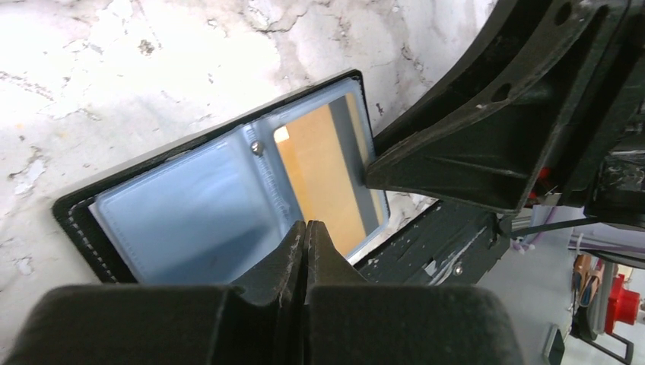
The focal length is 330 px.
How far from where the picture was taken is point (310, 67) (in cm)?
17.3

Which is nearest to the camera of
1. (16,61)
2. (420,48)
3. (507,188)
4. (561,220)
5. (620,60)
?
(16,61)

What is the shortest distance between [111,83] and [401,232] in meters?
0.207

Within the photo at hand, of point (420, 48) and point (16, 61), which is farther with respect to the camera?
point (420, 48)

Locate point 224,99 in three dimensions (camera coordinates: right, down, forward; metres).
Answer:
(-0.044, -0.038, 0.144)

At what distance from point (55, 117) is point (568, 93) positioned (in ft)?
0.608

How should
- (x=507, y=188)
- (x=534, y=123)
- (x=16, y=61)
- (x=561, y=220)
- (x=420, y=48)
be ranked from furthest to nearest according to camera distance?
(x=561, y=220) > (x=420, y=48) > (x=507, y=188) > (x=534, y=123) > (x=16, y=61)

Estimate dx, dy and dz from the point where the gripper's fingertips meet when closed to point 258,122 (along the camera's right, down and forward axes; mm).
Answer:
(-23, -48, 1)

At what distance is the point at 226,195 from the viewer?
5.66 inches

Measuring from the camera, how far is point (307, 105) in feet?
0.529

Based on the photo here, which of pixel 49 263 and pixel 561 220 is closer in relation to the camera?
pixel 49 263

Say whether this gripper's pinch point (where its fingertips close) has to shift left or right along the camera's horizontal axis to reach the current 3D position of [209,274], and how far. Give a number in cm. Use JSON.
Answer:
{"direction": "left", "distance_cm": 4.3}

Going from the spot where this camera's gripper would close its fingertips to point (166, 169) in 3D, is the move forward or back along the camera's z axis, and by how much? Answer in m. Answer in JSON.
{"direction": "back", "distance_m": 0.022}

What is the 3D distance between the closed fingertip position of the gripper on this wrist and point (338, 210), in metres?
0.040

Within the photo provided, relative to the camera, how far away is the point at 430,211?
27.9 cm

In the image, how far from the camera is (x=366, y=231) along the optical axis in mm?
206

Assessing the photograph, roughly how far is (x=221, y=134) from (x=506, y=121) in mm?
129

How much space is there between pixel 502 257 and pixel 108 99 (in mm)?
430

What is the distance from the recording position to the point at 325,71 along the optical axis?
0.589 ft

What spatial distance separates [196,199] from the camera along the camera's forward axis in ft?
0.445

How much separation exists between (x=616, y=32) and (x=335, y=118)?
0.114 m

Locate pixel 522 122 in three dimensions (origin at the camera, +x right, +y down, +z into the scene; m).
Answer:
(0.091, -0.029, 0.151)

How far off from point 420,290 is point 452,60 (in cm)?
27.5

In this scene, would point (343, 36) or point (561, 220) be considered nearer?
point (343, 36)

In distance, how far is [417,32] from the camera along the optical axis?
0.754 ft

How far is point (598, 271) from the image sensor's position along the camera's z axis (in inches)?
32.87

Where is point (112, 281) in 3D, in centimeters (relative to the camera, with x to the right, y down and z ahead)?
(-7.9, 3.5, 12.1)
